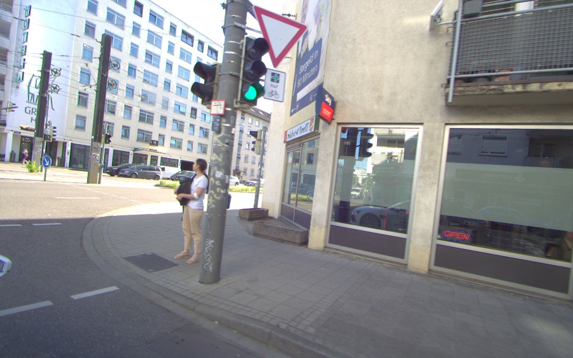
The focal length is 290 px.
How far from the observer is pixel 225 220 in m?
3.99

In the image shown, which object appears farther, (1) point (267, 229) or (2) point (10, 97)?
(2) point (10, 97)

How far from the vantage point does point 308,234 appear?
6.64 meters

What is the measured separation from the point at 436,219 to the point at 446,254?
1.96 feet

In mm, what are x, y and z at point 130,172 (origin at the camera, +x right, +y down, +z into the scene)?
(-16080, -1399, 30141)

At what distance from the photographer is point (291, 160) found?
11.7 m

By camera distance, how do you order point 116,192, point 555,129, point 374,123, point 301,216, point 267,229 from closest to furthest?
point 555,129 → point 374,123 → point 267,229 → point 301,216 → point 116,192

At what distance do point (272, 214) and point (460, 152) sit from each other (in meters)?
19.5

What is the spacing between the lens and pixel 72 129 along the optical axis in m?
36.0

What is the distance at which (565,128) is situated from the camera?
175 inches

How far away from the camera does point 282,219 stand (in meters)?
10.4

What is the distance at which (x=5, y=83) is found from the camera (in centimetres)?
3274

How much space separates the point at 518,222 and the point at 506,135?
60.2 inches

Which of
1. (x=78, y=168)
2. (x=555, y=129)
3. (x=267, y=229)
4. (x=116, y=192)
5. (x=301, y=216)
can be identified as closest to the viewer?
(x=555, y=129)

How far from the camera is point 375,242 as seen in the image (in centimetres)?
571

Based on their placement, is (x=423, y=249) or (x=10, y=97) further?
(x=10, y=97)

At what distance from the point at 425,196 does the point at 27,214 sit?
8995mm

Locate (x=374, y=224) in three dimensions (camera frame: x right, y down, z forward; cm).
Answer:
(181, 76, 615)

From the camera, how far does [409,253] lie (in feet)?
17.8

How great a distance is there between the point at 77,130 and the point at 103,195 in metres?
31.0

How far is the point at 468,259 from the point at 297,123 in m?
6.17

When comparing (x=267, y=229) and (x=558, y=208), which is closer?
(x=558, y=208)

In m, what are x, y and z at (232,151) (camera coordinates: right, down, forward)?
(-0.75, -0.47, 4.01)
